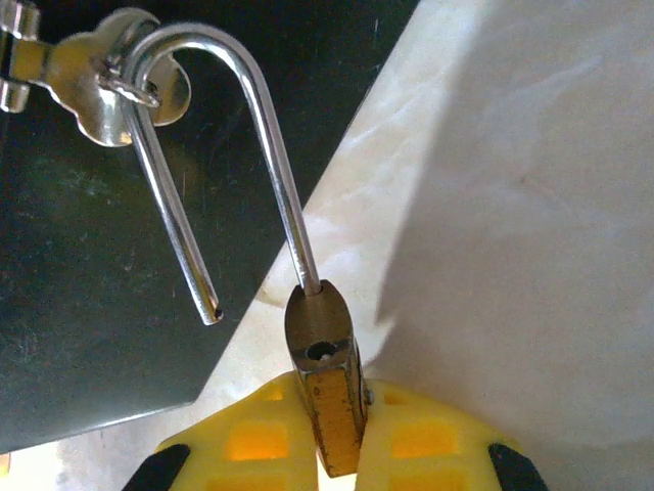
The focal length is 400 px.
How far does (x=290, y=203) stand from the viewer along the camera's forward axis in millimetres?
78

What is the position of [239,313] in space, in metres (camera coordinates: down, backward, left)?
(0.021, -0.134, 0.029)

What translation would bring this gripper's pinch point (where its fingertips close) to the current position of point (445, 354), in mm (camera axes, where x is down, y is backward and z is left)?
(-13, 6, -25)

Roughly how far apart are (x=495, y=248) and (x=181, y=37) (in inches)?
2.69

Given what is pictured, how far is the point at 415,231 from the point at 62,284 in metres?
0.081

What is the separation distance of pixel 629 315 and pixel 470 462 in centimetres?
3.6

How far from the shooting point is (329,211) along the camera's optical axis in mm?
112

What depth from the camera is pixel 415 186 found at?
0.307ft

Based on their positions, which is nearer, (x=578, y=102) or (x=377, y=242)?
(x=578, y=102)

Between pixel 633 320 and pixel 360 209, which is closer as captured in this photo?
pixel 633 320

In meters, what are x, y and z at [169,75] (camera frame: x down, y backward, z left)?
(-0.031, -0.071, 0.028)

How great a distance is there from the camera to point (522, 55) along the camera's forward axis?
0.078m

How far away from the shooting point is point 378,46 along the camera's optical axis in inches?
3.80

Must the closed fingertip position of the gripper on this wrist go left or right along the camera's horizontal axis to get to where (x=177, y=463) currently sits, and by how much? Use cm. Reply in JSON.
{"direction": "left", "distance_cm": 2.4}

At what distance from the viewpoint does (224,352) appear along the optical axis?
0.144 m

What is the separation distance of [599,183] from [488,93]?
28 mm

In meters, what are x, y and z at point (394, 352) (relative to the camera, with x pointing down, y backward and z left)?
(0.024, -0.096, -0.016)

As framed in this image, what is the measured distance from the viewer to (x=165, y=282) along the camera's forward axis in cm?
10.7

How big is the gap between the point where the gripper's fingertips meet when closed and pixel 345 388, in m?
0.019

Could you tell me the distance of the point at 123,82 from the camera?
63 mm

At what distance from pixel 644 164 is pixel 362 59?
0.062 meters

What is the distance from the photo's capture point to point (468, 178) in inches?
3.35

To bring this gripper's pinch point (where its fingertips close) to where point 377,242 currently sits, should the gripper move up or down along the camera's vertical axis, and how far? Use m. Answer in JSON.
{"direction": "up", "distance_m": 0.037}

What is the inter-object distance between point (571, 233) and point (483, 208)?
1.7 cm
